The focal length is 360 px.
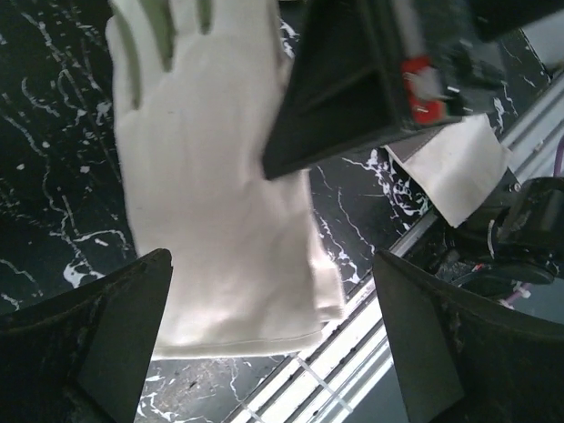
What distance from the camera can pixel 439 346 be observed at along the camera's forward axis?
91 millimetres

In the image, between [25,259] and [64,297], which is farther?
[25,259]

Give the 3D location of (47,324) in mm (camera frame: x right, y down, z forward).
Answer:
(-48, 23, 70)

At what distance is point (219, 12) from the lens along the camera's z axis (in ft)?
0.618

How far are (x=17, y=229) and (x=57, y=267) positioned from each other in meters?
0.044

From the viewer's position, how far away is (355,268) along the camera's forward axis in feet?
1.247

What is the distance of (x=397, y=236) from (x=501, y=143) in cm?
19.2

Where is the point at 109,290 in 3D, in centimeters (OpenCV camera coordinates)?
(-4.7, 2.2, 9.6)

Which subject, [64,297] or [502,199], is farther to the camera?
[502,199]

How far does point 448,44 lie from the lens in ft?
0.316

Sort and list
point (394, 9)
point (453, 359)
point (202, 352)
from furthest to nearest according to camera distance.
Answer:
point (202, 352), point (394, 9), point (453, 359)

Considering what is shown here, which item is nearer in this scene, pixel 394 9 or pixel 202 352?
pixel 394 9

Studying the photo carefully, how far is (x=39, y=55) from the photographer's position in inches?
11.60

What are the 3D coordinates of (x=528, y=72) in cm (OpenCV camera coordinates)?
(31.6, -17.9, 46.1)

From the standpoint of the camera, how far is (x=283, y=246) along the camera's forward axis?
6.91 inches

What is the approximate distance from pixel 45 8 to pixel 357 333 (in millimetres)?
422

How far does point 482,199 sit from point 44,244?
439 mm

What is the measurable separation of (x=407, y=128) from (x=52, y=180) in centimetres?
29.7

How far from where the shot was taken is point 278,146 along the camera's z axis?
167 mm

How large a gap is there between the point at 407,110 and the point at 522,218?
263mm

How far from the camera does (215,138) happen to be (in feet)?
0.626

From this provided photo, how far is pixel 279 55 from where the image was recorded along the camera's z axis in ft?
0.570

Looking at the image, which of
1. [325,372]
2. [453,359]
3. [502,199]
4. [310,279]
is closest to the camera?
[453,359]
